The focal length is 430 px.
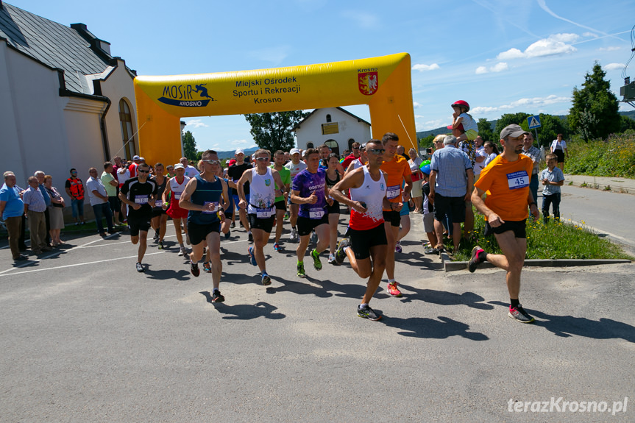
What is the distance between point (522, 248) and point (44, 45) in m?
23.5

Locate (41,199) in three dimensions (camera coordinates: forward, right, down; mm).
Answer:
(10852, -7019, -299)

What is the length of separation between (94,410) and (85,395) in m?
0.33

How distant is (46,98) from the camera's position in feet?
55.1

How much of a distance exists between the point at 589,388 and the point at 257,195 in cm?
492

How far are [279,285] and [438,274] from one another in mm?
2525

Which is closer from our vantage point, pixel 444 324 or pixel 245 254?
pixel 444 324

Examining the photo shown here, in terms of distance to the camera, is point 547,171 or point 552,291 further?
point 547,171

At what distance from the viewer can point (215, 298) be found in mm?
5891

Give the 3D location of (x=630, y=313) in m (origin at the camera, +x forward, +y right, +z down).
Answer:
(4.62, 3.39, 1.10)

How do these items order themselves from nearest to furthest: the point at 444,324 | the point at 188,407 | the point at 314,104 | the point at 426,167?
the point at 188,407 < the point at 444,324 < the point at 426,167 < the point at 314,104

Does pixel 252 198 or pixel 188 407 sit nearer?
pixel 188 407

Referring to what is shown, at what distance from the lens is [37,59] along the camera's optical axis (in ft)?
54.0

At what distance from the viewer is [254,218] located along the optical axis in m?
6.76

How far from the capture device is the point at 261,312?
18.2ft

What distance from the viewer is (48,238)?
37.6ft

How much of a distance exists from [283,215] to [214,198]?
2.84 m

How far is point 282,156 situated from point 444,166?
3.23 metres

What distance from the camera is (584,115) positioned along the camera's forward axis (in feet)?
139

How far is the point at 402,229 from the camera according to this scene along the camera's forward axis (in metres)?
7.61

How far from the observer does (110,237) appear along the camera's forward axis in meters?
12.6

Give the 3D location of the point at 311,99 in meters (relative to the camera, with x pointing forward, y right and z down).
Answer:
(14.75, -0.20, -3.87)

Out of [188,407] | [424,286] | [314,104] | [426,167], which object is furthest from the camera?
[314,104]
